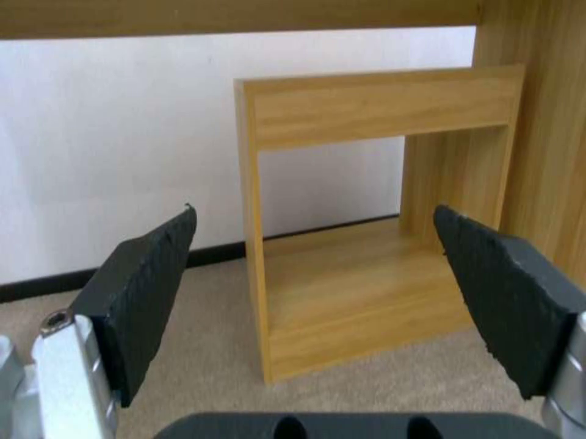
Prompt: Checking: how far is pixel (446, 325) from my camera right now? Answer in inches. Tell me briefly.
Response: Somewhere near 28.2 inches.

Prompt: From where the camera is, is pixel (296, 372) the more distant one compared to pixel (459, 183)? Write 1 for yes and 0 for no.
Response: 0

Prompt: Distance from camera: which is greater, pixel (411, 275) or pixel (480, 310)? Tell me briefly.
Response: Pixel (411, 275) lies farther out.

